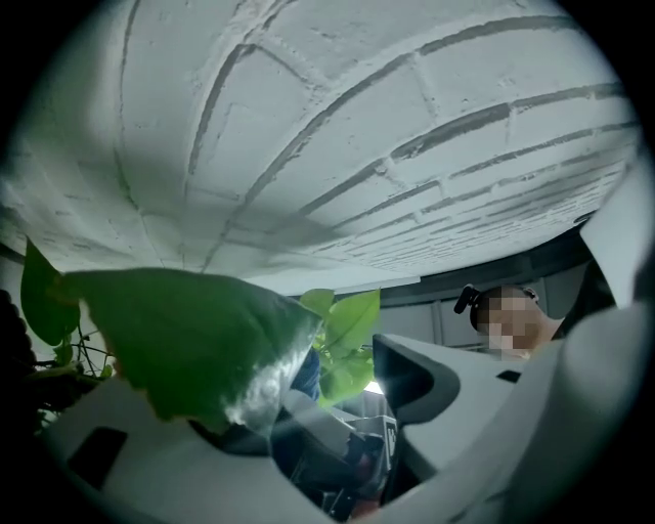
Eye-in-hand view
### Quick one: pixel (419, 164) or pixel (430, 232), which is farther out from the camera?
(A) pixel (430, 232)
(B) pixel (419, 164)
(A) pixel (430, 232)

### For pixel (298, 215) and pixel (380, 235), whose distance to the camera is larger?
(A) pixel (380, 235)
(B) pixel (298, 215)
(A) pixel (380, 235)

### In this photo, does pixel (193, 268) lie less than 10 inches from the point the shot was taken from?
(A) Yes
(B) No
(B) No

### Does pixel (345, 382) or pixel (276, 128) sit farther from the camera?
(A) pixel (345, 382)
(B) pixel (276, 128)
(A) pixel (345, 382)

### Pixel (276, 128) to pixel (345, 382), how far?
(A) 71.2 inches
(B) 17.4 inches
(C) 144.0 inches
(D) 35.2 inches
(B) 17.4 inches

